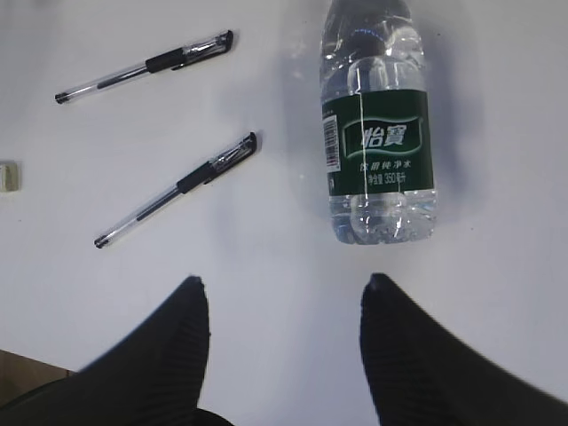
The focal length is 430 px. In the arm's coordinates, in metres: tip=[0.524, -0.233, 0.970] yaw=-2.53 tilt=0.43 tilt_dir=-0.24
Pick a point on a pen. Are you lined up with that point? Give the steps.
Pen: pixel (233, 155)
Where the gripper would land: (342, 220)
Offset right in the image ≈ -0.083 m
Offset up in the image ≈ 0.035 m
Image right, in the arm's axes = (cos(yaw), sin(yaw)) = (cos(-2.53), sin(-2.53)) = (-0.819, -0.574)
Image up, in the arm's axes = (-sin(yaw), cos(yaw)) = (0.574, -0.819)
Move = offset right × image right + offset up × image up = -0.083 × (-0.819, -0.574) + 0.035 × (0.574, -0.819) = (0.088, 0.019) m
Goal = tip + move = (0.524, -0.233) + (0.088, 0.019) = (0.612, -0.214) m
Length of the move = √(0.088² + 0.019²) = 0.090 m
Lined up (within 0.02 m)? 0.090 ≥ 0.02, so no
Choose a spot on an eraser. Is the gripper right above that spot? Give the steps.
Eraser: pixel (9, 169)
Where the gripper would land: (342, 220)
Offset right in the image ≈ -0.278 m
Offset up in the image ≈ 0.024 m
Image right, in the arm's axes = (cos(yaw), sin(yaw)) = (cos(-2.53), sin(-2.53)) = (-0.819, -0.574)
Image up, in the arm's axes = (-sin(yaw), cos(yaw)) = (0.574, -0.819)
Move = offset right × image right + offset up × image up = -0.278 × (-0.819, -0.574) + 0.024 × (0.574, -0.819) = (0.241, 0.140) m
Goal = tip + move = (0.524, -0.233) + (0.241, 0.140) = (0.765, -0.093) m
Length of the move = √(0.241² + 0.140²) = 0.279 m
Lined up (within 0.02 m)? 0.279 ≥ 0.02, so no
